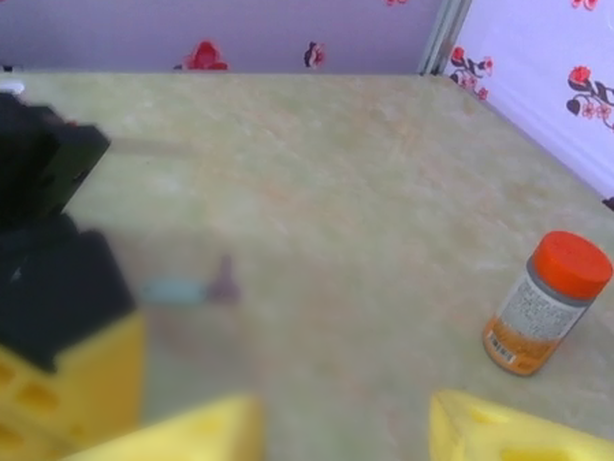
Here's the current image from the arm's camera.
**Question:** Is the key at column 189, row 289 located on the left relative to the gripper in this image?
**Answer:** Yes.

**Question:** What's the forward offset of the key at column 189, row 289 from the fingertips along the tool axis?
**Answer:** 10.6 inches.

